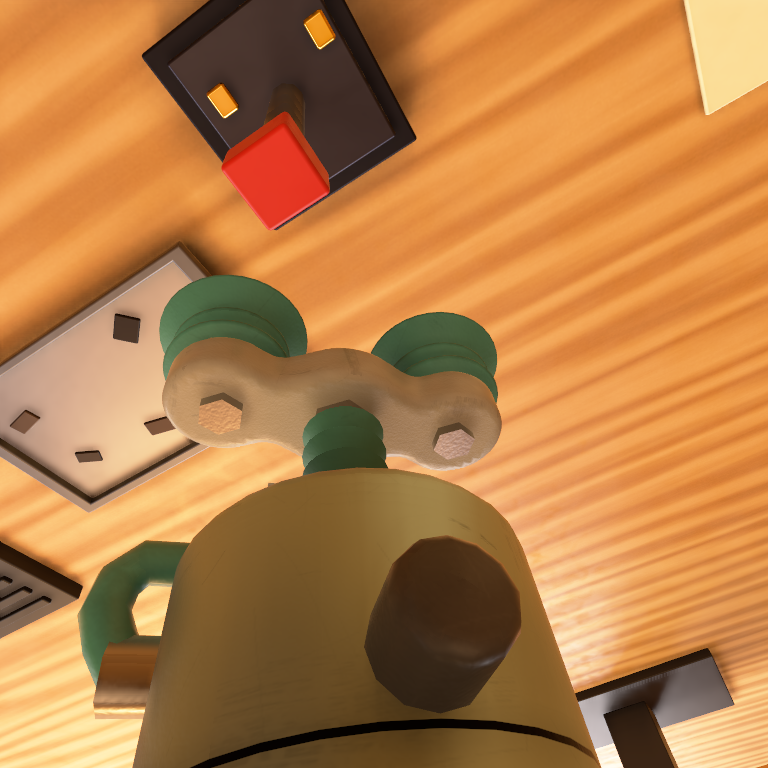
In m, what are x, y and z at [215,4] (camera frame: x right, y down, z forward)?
(-0.089, -0.200, 0.292)

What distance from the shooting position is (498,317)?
0.486 m

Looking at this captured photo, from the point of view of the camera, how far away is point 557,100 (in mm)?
382

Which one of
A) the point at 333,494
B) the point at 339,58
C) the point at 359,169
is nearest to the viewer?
the point at 333,494

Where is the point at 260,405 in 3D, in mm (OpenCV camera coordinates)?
(-24, 4, 108)

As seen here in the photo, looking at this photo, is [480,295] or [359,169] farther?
[480,295]

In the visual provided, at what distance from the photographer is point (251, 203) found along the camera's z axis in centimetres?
21.3

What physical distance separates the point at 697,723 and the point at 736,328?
104.0cm

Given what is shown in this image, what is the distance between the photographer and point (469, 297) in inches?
18.53

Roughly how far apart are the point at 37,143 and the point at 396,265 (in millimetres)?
259

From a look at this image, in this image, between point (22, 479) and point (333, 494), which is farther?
point (22, 479)

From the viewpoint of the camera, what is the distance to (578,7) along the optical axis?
0.350 metres

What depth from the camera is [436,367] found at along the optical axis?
120 millimetres

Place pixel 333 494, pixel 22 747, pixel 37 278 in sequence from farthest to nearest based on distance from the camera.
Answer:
pixel 22 747 → pixel 37 278 → pixel 333 494

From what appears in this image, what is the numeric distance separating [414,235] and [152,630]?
2.047 ft

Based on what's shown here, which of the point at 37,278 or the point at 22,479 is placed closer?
the point at 37,278

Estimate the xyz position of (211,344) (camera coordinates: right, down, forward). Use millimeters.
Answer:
(-33, -8, 106)

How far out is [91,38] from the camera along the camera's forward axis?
33.3 cm

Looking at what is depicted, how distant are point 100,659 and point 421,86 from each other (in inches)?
15.14

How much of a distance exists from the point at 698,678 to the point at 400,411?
114.5 cm

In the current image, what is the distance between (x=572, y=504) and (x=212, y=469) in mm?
414

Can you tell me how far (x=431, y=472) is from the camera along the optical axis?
599 millimetres

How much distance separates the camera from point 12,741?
0.879m
